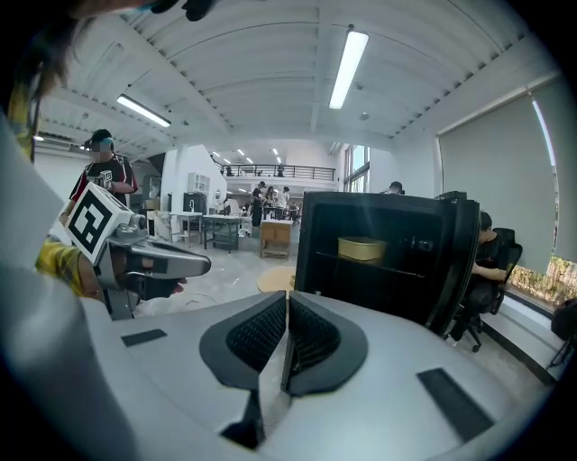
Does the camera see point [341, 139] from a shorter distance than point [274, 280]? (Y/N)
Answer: N
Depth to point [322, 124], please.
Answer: 2.46 m
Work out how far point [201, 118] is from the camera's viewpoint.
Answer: 2.10 m
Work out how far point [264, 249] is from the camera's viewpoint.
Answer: 2.85 m
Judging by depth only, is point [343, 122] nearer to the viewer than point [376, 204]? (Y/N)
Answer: N
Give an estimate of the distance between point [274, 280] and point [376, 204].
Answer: 0.95 m
